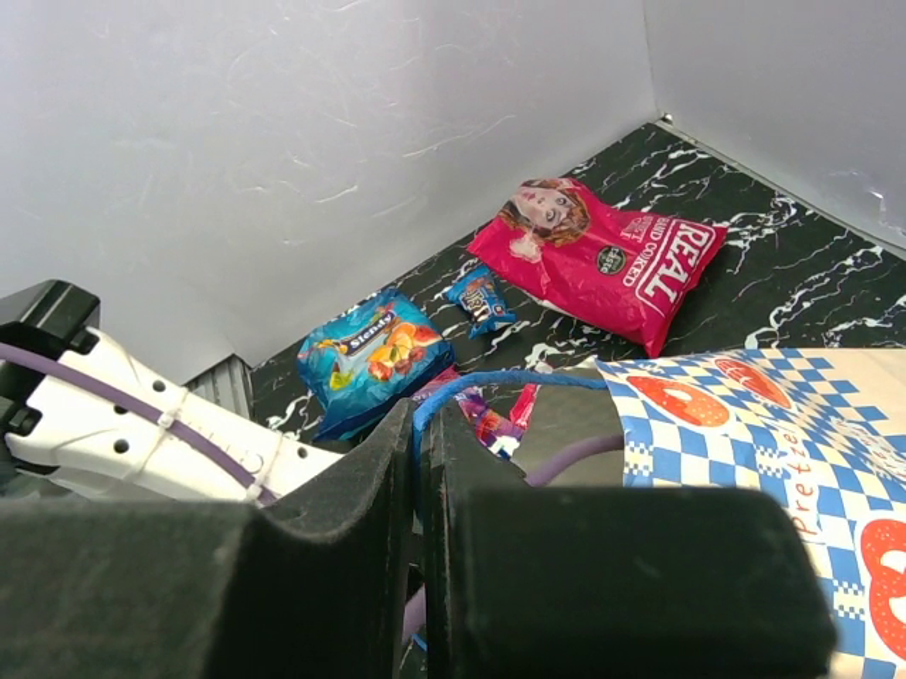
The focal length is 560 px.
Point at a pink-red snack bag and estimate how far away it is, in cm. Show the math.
Pixel: (617, 269)
Edges: (511, 199), (687, 291)
Size in the image = √((687 - 511)² + (291 - 199)²) = 199 px
True size ≈ 21.4 cm
Distance = focal length · true size / size in the image = 560 · 21.4 / 199 = 60.2 cm
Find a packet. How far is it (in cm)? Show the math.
Pixel: (375, 354)
Edges: (318, 396), (425, 315)
Size in the image = √((425 - 318)² + (396 - 315)²) = 134 px
True size ≈ 16.0 cm
Distance = focal length · true size / size in the image = 560 · 16.0 / 134 = 66.9 cm
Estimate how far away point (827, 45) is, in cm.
52.9
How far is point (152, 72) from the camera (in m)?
0.57
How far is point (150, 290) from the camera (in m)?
0.72
